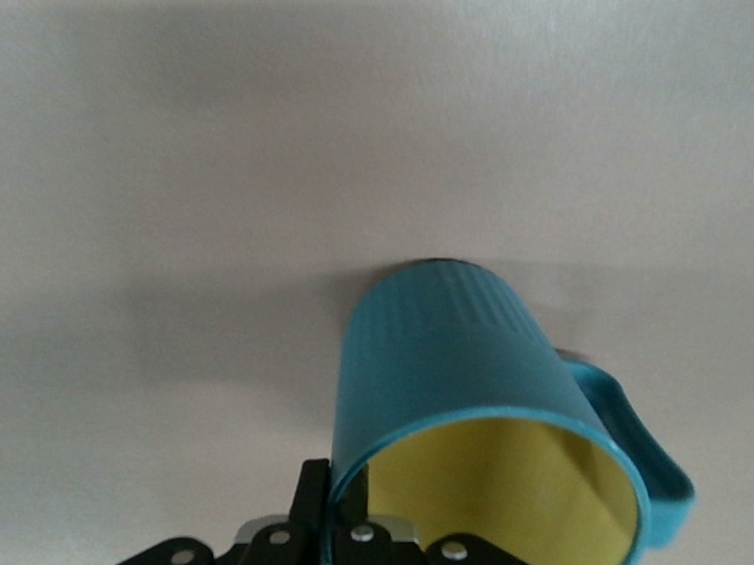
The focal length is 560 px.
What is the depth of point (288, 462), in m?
0.248
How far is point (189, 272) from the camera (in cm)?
20.8
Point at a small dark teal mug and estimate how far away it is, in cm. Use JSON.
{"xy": [484, 435], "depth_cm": 21.6}
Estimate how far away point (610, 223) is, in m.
0.198
